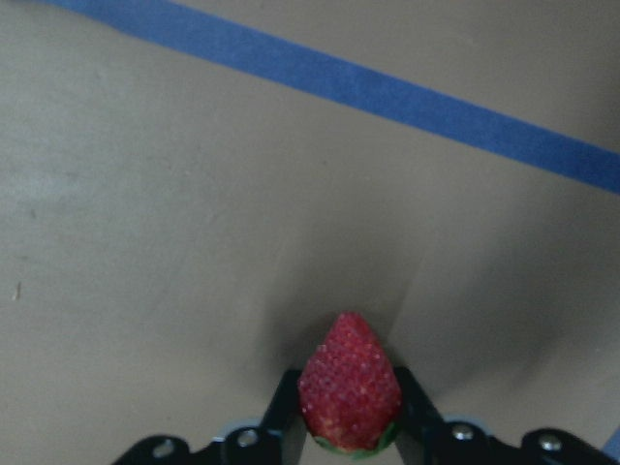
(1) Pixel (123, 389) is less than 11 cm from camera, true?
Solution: no
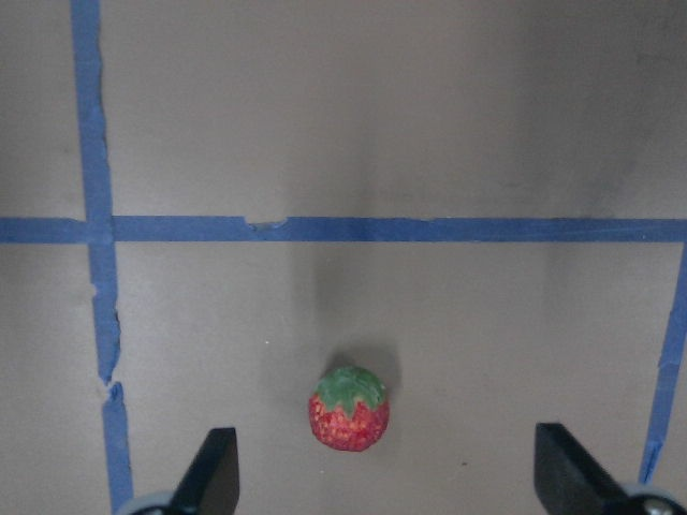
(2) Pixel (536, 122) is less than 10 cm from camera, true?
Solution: no
